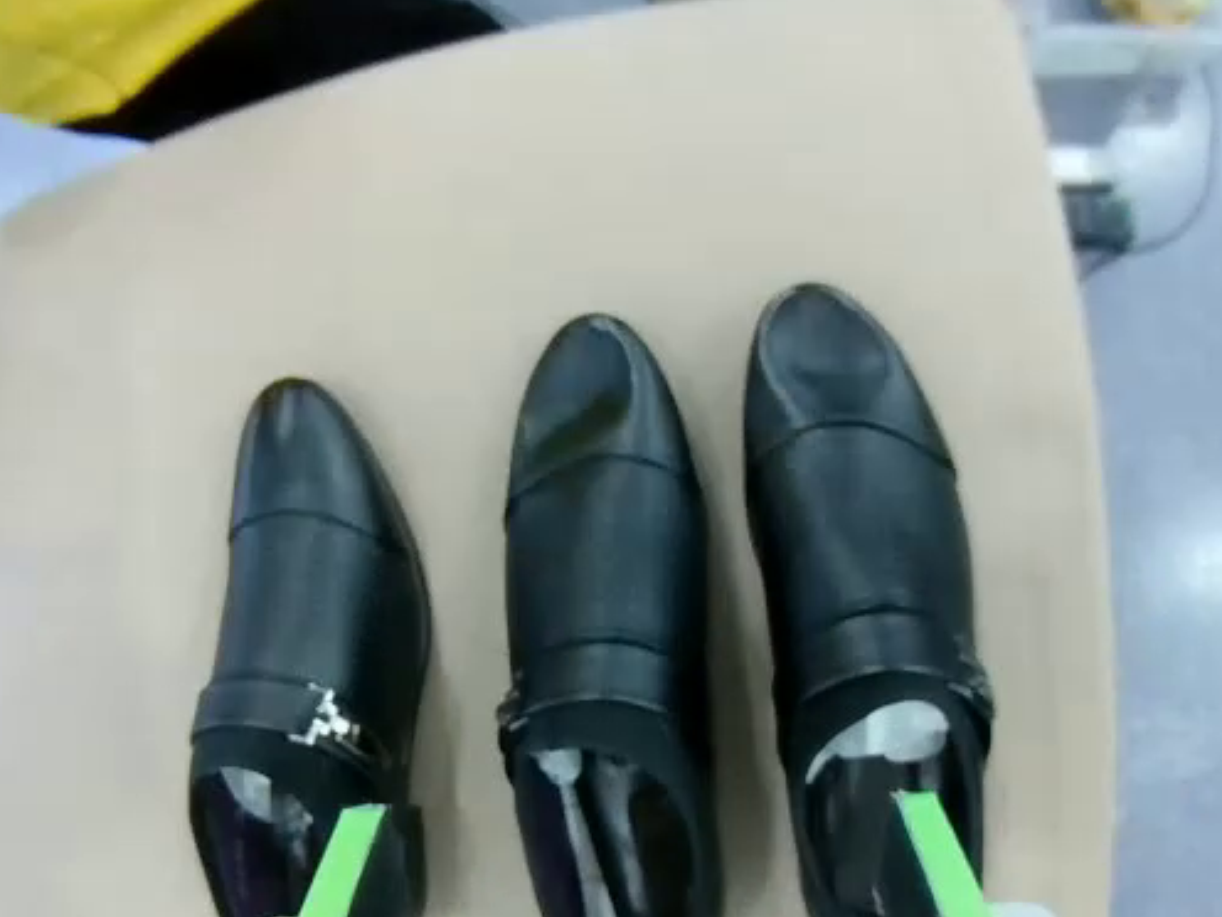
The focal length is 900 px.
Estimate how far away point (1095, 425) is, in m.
0.345
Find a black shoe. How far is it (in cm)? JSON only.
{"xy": [856, 511], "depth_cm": 31.2}
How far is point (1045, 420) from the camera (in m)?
0.349
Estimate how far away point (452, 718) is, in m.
0.401
